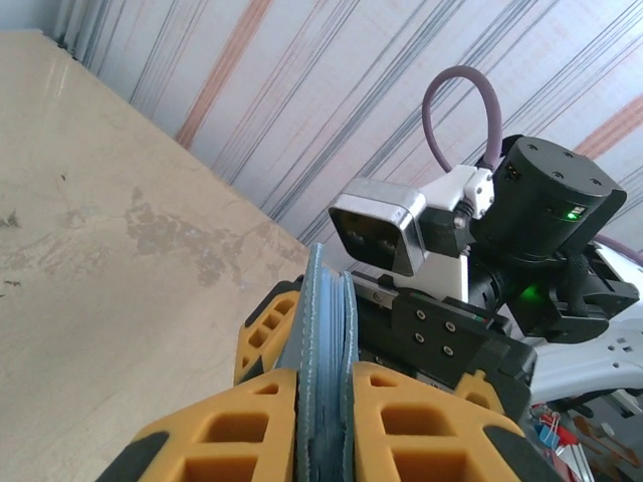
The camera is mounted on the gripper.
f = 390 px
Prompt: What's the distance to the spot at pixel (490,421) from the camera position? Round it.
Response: 6 cm

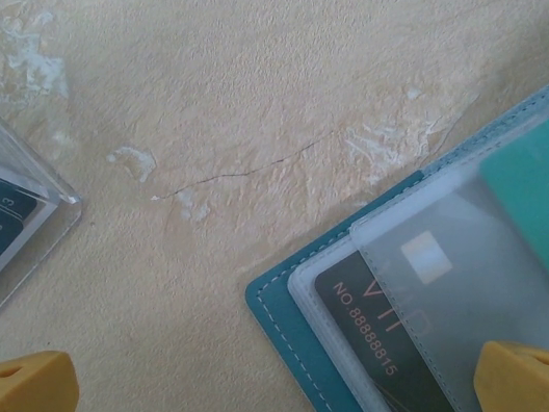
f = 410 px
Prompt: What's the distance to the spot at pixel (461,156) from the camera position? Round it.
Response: 10 cm

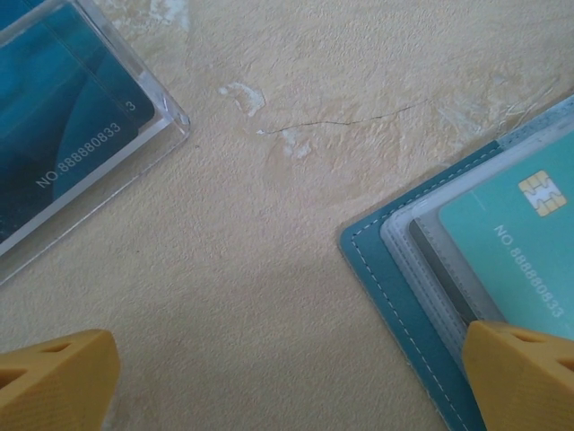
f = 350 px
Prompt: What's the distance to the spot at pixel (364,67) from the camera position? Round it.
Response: 11 cm

